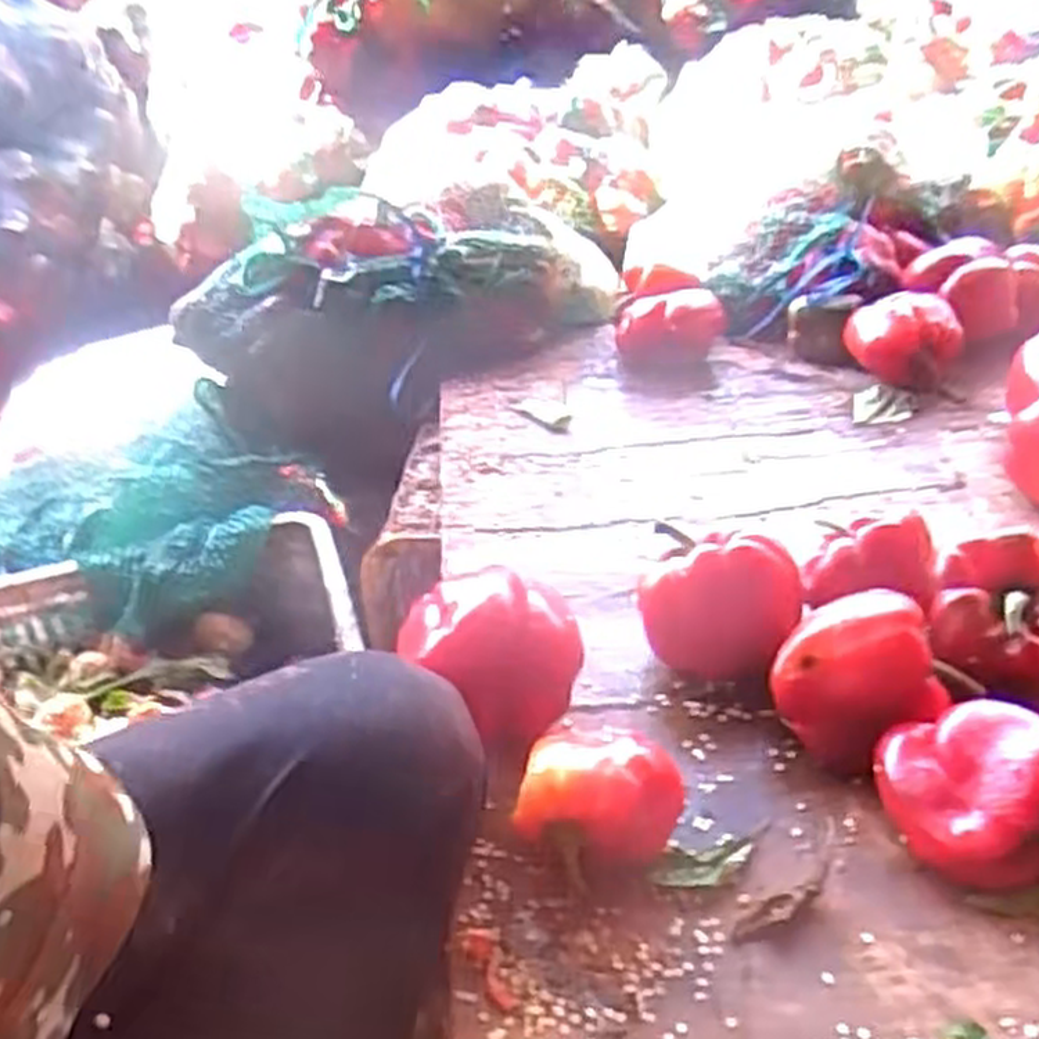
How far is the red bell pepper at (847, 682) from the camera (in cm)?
61.1
